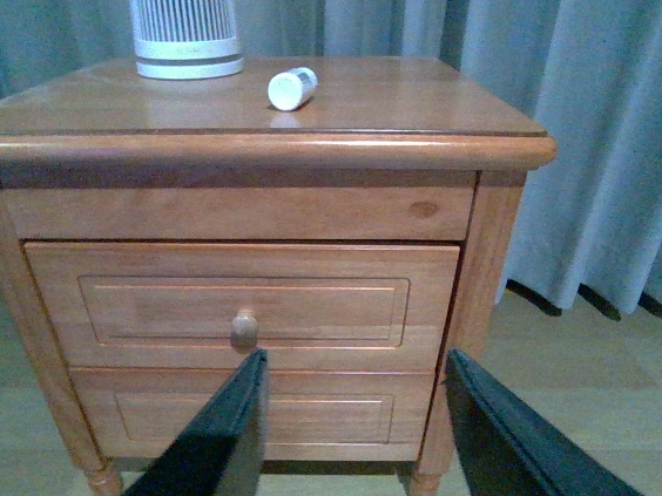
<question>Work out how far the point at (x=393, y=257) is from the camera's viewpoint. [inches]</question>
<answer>Roughly 15.6 in.</answer>
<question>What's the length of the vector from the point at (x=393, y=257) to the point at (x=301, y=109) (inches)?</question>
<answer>Roughly 5.7 in.</answer>
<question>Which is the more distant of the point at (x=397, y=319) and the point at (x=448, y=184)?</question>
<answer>The point at (x=397, y=319).</answer>
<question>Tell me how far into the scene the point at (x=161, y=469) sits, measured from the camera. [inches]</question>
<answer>Roughly 2.5 in.</answer>
